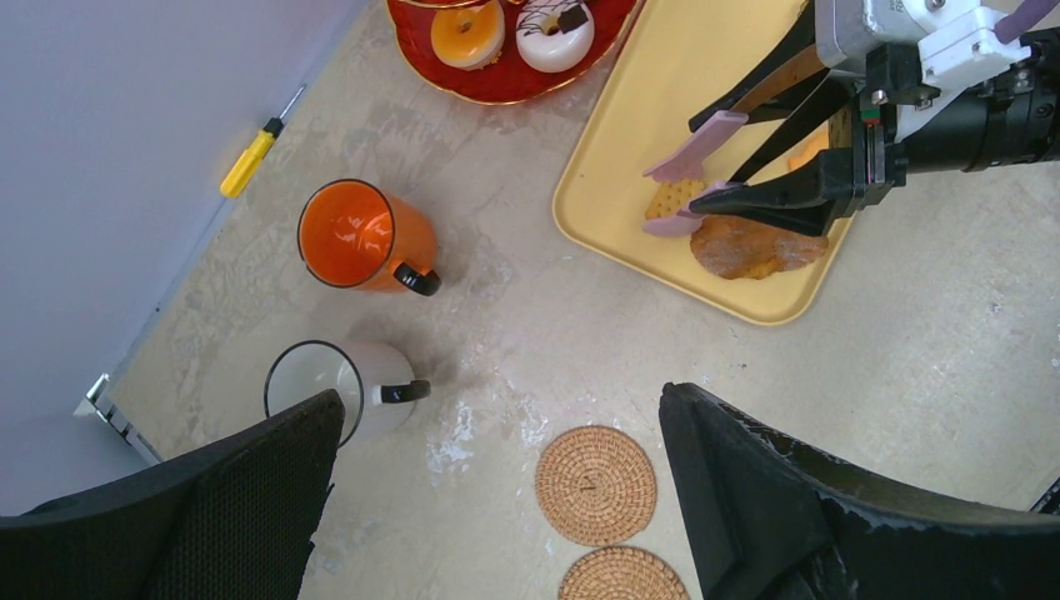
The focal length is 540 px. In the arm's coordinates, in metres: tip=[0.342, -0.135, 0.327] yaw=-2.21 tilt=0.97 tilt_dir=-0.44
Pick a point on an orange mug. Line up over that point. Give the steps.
Orange mug: pixel (363, 238)
Where the gripper would land: (628, 375)
Gap right in the image ~ -0.232 m
Gap up in the image ~ 0.121 m
Image right, in the arm's axes = (cos(yaw), sin(yaw)) = (cos(-2.21), sin(-2.21)) = (-0.597, -0.803)
Image up, in the arm's axes = (-sin(yaw), cos(yaw)) = (0.803, -0.597)
Move = gap right * image right + gap up * image up = -0.232 * (-0.597, -0.803) + 0.121 * (0.803, -0.597) = (0.236, 0.114) m
Target = tip + move = (0.342, -0.135) + (0.236, 0.114) = (0.578, -0.021) m
Length of the move = sqrt(0.236**2 + 0.114**2) = 0.262 m
Lined up before the move (within 0.02 m)? 0.262 >= 0.02, so no
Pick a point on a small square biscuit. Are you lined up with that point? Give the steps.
Small square biscuit: pixel (671, 200)
Where the gripper would land: (628, 375)
Gap right in the image ~ 0.039 m
Gap up in the image ~ 0.140 m
Image right, in the arm's axes = (cos(yaw), sin(yaw)) = (cos(-2.21), sin(-2.21)) = (-0.597, -0.803)
Image up, in the arm's axes = (-sin(yaw), cos(yaw)) = (0.803, -0.597)
Move = gap right * image right + gap up * image up = 0.039 * (-0.597, -0.803) + 0.140 * (0.803, -0.597) = (0.089, -0.115) m
Target = tip + move = (0.342, -0.135) + (0.089, -0.115) = (0.431, -0.250) m
Length of the move = sqrt(0.089**2 + (-0.115)**2) = 0.145 m
Lined up (within 0.02 m)? 0.145 >= 0.02, so no
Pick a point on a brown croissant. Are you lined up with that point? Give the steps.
Brown croissant: pixel (756, 248)
Where the gripper would land: (628, 375)
Gap right in the image ~ 0.101 m
Gap up in the image ~ 0.097 m
Image right, in the arm's axes = (cos(yaw), sin(yaw)) = (cos(-2.21), sin(-2.21)) = (-0.597, -0.803)
Image up, in the arm's axes = (-sin(yaw), cos(yaw)) = (0.803, -0.597)
Move = gap right * image right + gap up * image up = 0.101 * (-0.597, -0.803) + 0.097 * (0.803, -0.597) = (0.018, -0.139) m
Target = tip + move = (0.342, -0.135) + (0.018, -0.139) = (0.360, -0.274) m
Length of the move = sqrt(0.018**2 + (-0.139)**2) = 0.140 m
Lined up (within 0.02 m)? 0.140 >= 0.02, so no
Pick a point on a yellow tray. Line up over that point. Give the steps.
Yellow tray: pixel (650, 100)
Where the gripper would land: (628, 375)
Gap right in the image ~ 0.024 m
Gap up in the image ~ 0.231 m
Image right, in the arm's axes = (cos(yaw), sin(yaw)) = (cos(-2.21), sin(-2.21)) = (-0.597, -0.803)
Image up, in the arm's axes = (-sin(yaw), cos(yaw)) = (0.803, -0.597)
Move = gap right * image right + gap up * image up = 0.024 * (-0.597, -0.803) + 0.231 * (0.803, -0.597) = (0.171, -0.157) m
Target = tip + move = (0.342, -0.135) + (0.171, -0.157) = (0.513, -0.292) m
Length of the move = sqrt(0.171**2 + (-0.157)**2) = 0.232 m
Lined up before the move (within 0.02 m)? 0.232 >= 0.02, so no
